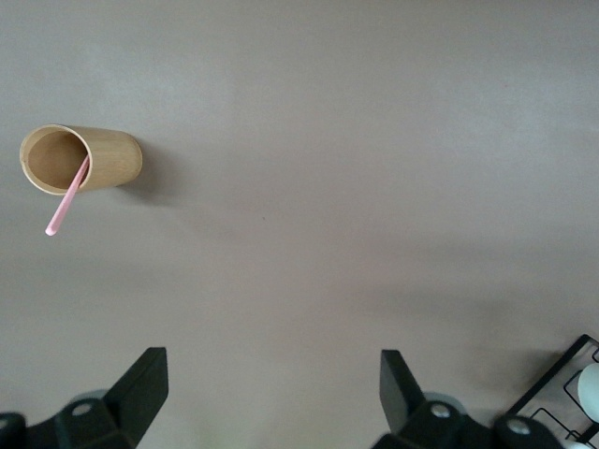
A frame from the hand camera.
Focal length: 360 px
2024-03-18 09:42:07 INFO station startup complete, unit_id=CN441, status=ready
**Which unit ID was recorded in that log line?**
The unit ID recorded is CN441.

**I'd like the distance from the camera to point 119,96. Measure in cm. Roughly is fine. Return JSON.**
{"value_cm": 51}

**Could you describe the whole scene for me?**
A camera looks down on a plain grey surface, with a tan, wood-coloured cup at the upper left that has a thin pink stick poking out of it. Two black gripper fingers reach in from the bottom edge. In the lower right corner there is part of a black wire rack with something pale in it.

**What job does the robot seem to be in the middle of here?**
It isn't clear, but the open gripper may be about to handle the items on the table or have just let go of something.

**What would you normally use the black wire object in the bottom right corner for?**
It looks like a rack, which is normally used to hold or drain things such as dishes.

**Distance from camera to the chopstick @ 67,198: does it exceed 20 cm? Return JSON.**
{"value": true}

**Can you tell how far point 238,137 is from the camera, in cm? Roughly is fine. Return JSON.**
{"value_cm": 52}

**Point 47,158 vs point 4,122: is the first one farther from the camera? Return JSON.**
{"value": false}

